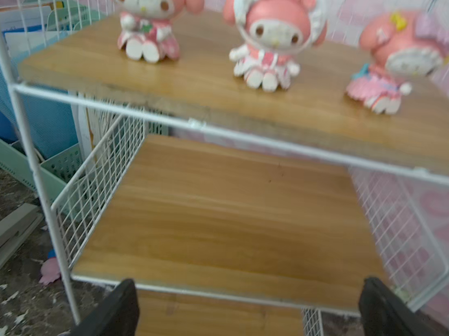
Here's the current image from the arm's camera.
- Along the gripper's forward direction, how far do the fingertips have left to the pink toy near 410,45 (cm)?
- 9.3 cm
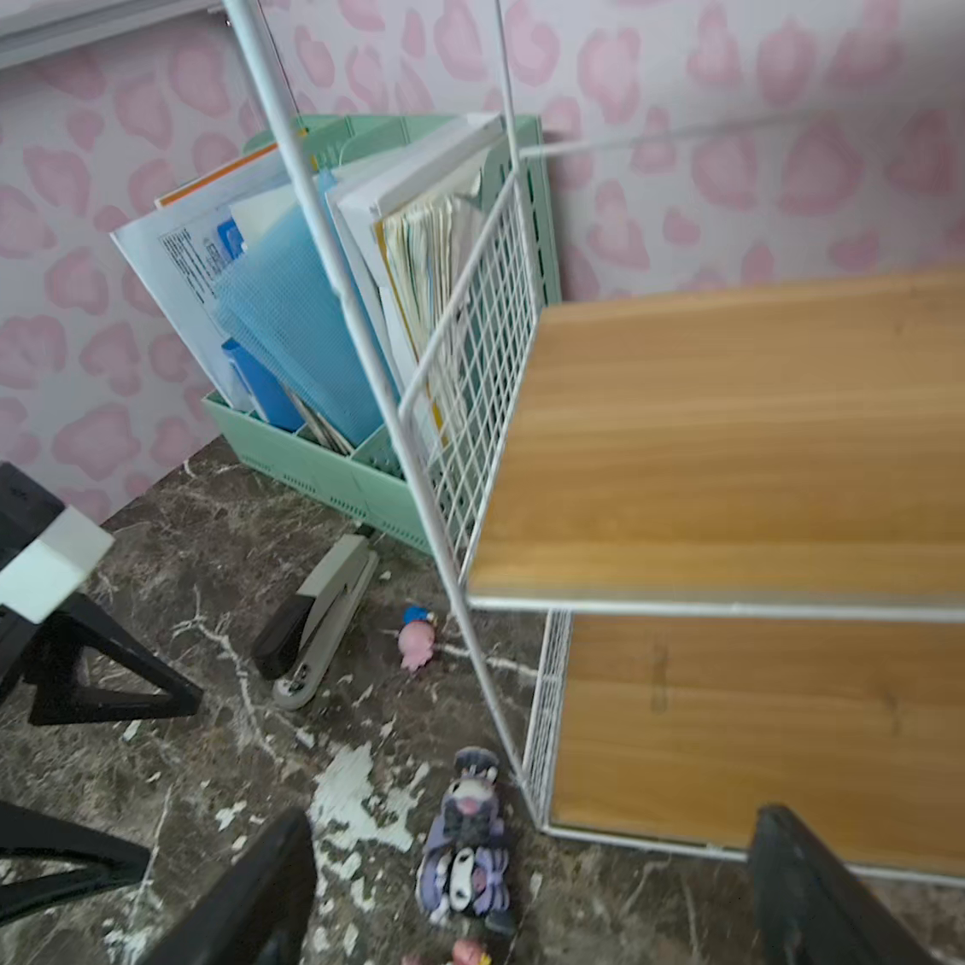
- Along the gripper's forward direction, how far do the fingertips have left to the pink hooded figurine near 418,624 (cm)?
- 32.5 cm
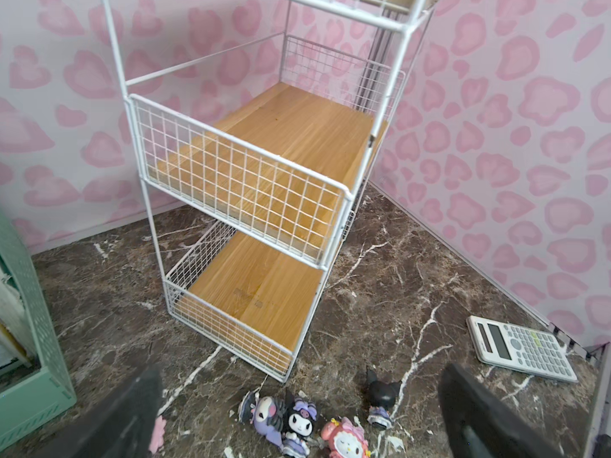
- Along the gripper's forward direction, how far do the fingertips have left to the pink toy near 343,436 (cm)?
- 12.9 cm
